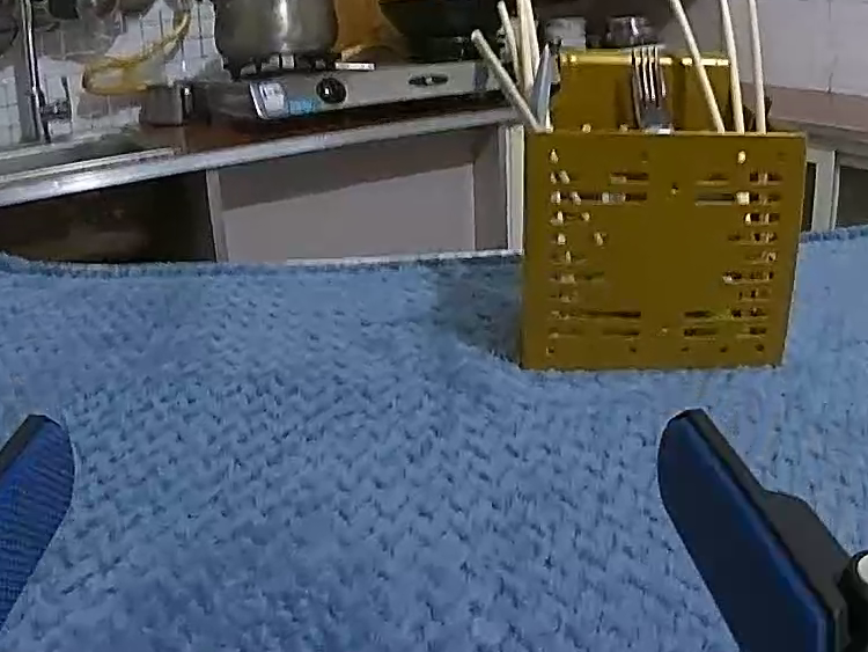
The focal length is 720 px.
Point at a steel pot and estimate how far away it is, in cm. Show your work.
Location: (276, 17)
Opposite edges: (214, 28), (336, 14)
Apparent size = √((336 - 214)² + (28 - 14)²) = 123 px
Actual size ≈ 23.7 cm
Distance from the camera = focal length · actual size / apparent size = 720 · 23.7 / 123 = 138.7 cm
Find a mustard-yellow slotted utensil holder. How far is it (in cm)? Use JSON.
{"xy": [660, 249], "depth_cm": 34.4}
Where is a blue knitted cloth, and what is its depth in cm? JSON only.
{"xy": [339, 504], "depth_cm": 27.4}
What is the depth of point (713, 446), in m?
0.09
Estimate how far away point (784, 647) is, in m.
0.06
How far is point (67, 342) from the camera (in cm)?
43.1
